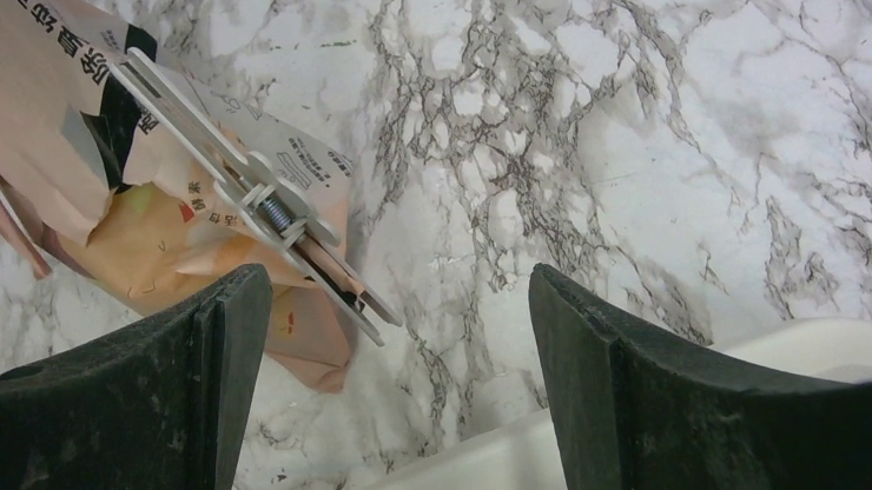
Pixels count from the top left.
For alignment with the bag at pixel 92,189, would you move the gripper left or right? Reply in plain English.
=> left
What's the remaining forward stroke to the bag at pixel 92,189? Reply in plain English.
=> 6.7 cm more.
